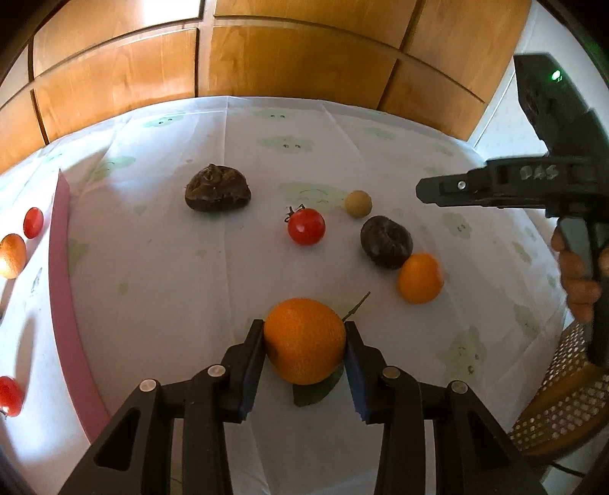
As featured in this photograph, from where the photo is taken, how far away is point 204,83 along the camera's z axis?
0.968ft

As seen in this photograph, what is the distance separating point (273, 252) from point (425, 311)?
12.0 centimetres

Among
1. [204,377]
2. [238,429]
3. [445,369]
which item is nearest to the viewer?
[204,377]

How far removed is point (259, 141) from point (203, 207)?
13.5cm

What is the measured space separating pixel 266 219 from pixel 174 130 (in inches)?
7.85

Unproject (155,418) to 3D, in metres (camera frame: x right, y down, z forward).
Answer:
(-0.046, 0.048, 0.050)

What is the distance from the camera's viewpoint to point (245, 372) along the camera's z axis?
7.7 centimetres

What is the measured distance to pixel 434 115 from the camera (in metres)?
0.444

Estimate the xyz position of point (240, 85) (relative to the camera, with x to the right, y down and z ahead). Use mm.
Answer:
(-112, -326, 320)

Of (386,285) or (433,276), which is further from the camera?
(386,285)

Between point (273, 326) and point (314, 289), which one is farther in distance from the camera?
point (314, 289)

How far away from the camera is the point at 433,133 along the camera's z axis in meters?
0.438

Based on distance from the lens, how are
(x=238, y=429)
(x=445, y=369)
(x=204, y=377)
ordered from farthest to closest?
(x=445, y=369) → (x=238, y=429) → (x=204, y=377)

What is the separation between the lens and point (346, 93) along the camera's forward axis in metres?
0.377

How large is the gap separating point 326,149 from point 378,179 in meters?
0.072

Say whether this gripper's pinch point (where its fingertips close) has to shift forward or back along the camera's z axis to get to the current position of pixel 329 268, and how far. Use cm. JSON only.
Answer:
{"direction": "forward", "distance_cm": 3.0}

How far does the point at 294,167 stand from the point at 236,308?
0.156 metres

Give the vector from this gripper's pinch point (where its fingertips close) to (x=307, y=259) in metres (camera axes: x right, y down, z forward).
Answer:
(0.004, -0.038, 0.030)

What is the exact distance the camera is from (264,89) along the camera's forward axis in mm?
340

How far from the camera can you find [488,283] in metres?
0.193

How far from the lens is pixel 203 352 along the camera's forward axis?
0.111m

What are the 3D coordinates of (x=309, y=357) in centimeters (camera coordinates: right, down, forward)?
(0.3, 3.8, 9.2)

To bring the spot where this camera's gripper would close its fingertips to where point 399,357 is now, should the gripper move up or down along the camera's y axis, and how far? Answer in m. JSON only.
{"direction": "down", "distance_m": 0.024}

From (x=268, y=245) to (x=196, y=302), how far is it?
0.207 feet

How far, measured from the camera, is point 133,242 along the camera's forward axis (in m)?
0.136

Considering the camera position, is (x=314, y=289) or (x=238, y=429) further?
(x=314, y=289)

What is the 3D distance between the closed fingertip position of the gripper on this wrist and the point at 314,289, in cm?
2.8
